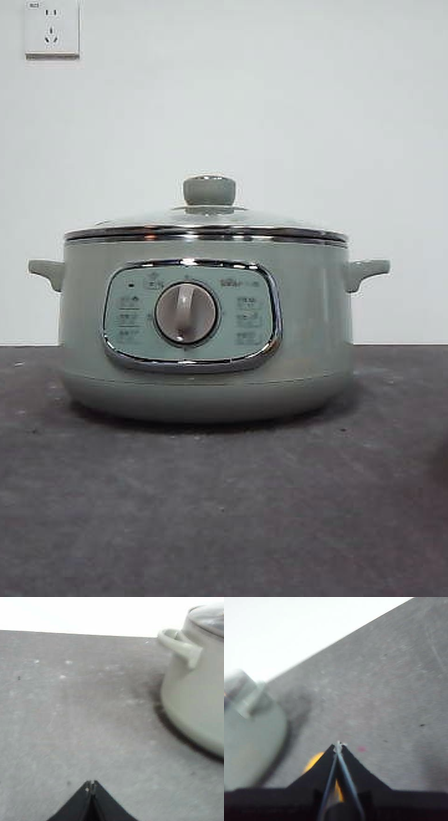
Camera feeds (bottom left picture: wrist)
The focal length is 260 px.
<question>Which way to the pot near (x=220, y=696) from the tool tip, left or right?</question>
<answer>right</answer>
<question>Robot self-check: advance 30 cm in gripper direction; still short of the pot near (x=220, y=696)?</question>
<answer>no</answer>
